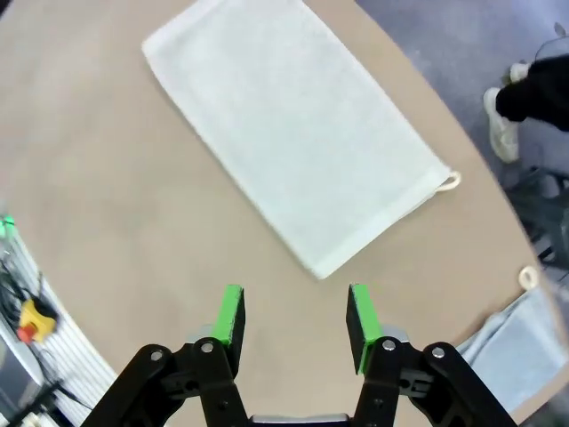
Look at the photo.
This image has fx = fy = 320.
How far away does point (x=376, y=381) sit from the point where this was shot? 0.09 meters
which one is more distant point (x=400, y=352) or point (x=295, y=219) point (x=295, y=219)
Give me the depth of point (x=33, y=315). 0.54 meters
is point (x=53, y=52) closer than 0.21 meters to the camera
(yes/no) no
